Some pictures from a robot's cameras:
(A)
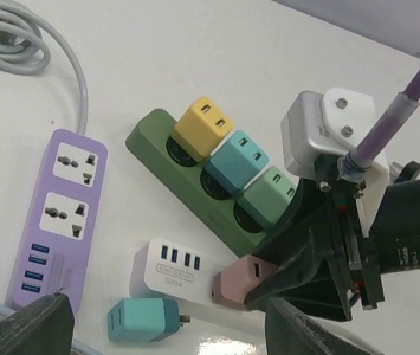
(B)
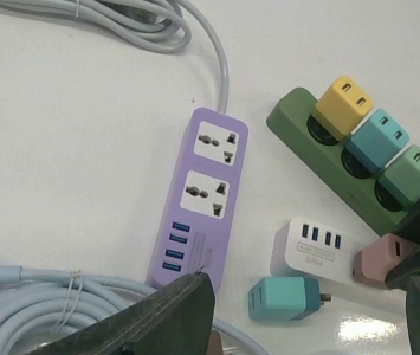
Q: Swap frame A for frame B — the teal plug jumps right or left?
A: right
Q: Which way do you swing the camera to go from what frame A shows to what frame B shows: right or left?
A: left
